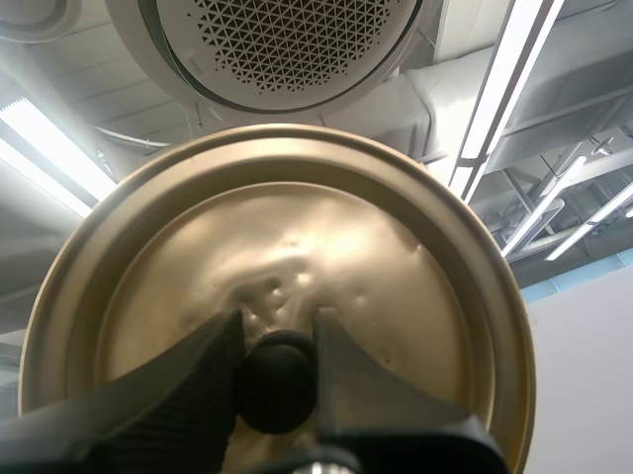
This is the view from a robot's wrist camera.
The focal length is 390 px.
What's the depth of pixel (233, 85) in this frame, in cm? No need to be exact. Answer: Its depth is about 102 centimetres.
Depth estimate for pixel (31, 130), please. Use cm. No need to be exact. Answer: It's 119 centimetres away.
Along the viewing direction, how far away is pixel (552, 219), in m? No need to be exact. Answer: About 4.64 metres from the camera.
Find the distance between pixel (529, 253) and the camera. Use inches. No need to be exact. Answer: 196 inches or so.
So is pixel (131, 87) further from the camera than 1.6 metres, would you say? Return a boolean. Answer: True
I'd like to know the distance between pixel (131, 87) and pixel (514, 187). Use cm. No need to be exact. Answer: approx 396 centimetres
